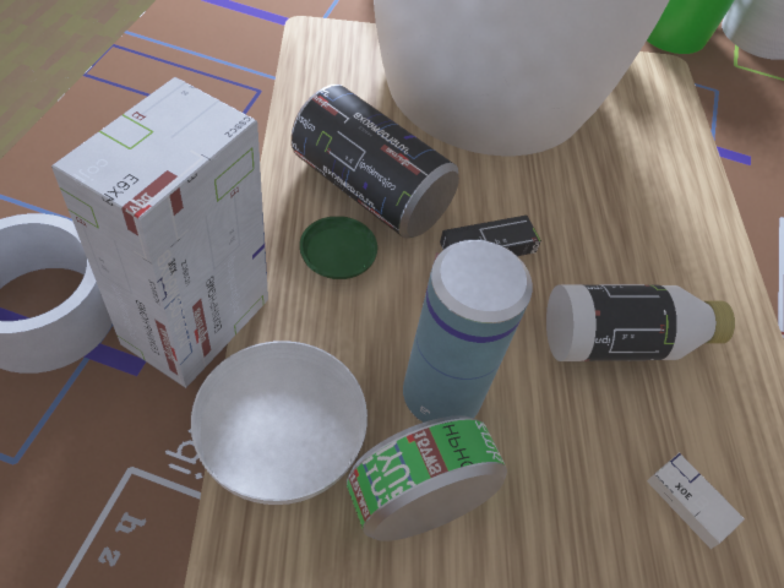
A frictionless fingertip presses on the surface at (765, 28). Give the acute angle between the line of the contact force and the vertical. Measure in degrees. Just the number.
89
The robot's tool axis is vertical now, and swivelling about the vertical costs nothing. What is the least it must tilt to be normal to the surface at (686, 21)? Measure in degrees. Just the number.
86
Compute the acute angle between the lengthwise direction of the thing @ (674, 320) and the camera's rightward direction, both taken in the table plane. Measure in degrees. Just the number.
4
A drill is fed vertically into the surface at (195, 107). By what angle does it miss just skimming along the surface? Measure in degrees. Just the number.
90
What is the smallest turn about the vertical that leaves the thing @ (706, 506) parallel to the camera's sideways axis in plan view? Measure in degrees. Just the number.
53
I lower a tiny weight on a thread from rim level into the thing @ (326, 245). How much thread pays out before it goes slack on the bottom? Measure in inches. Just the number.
0.3
